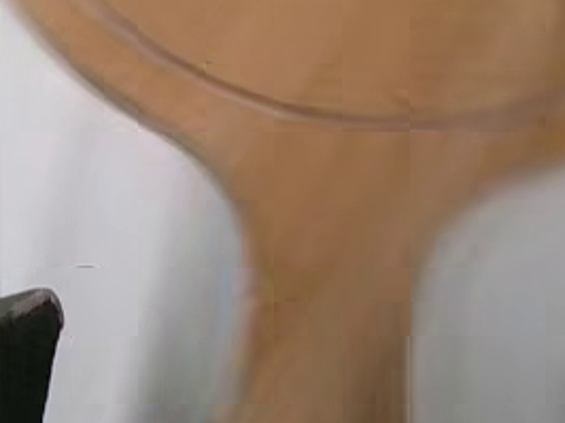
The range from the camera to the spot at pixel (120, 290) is 15.3 cm.
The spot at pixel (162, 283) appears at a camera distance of 15.3 cm.
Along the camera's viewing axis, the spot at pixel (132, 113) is 16.7 cm out.
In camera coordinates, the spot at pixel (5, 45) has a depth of 17.2 cm.
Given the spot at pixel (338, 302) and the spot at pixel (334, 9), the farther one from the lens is the spot at pixel (334, 9).
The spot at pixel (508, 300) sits 15.4 cm from the camera.
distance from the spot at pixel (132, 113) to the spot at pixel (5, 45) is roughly 3.2 cm
